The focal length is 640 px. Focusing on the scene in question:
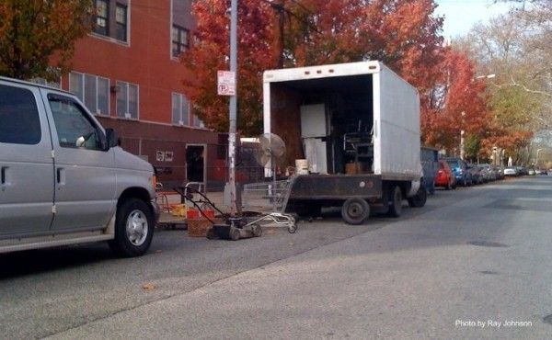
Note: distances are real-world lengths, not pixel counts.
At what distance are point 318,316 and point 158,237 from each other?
259 inches

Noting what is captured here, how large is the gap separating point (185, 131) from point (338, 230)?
19.1m

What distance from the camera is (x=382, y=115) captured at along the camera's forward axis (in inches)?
549

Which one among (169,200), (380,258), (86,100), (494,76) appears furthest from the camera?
(494,76)

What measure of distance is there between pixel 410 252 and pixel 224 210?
543 centimetres

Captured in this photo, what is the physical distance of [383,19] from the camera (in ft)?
75.0

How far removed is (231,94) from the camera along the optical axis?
14.5 metres

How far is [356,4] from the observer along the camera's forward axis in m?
22.0

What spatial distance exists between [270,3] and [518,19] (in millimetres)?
14477

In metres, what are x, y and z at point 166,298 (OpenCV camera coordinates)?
(-1.18, 1.38, 6.95)

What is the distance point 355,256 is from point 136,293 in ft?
12.7

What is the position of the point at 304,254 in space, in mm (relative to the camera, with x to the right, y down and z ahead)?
(440, 1321, 10109)

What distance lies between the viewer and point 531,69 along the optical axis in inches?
1432

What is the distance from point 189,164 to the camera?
21141 millimetres

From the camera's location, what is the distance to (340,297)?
7.07 meters

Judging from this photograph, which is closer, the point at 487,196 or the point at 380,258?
the point at 380,258

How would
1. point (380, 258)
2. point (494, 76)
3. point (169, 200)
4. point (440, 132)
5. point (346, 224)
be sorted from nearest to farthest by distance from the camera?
1. point (380, 258)
2. point (346, 224)
3. point (169, 200)
4. point (440, 132)
5. point (494, 76)

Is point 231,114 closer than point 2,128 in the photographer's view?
No

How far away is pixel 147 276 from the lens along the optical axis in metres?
8.16

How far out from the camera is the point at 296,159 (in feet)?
52.7

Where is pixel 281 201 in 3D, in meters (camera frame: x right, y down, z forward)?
(0.11, 0.70, 14.18)

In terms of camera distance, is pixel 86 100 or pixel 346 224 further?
pixel 86 100

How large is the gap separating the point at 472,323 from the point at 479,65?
4884 cm
